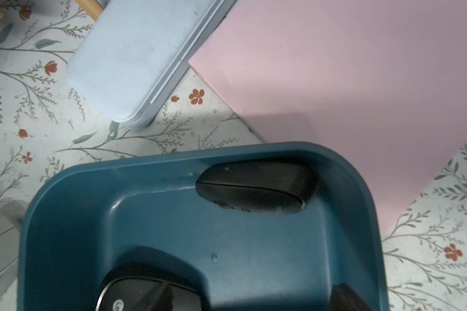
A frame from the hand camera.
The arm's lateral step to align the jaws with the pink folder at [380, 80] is 0.118 m right.
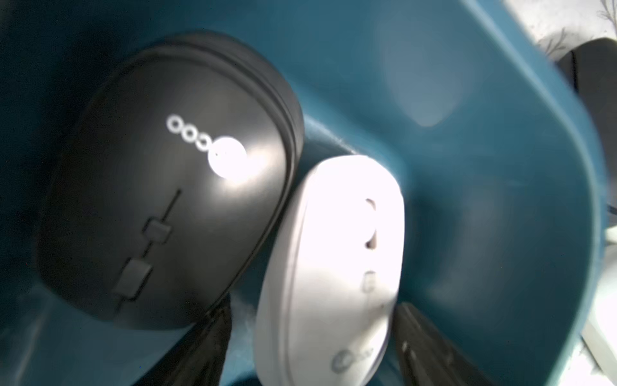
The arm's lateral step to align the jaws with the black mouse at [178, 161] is 0.039 m left.
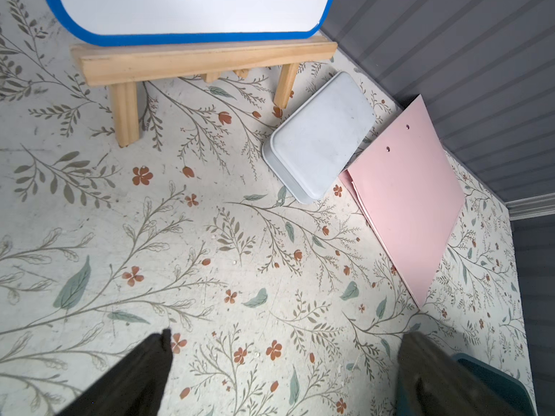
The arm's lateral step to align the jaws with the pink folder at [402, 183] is 0.198 m right.
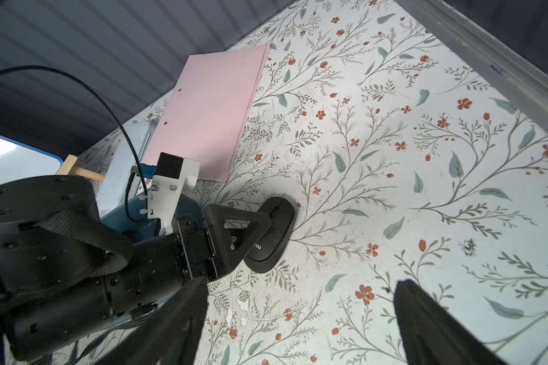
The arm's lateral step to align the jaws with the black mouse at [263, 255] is 0.052 m left.
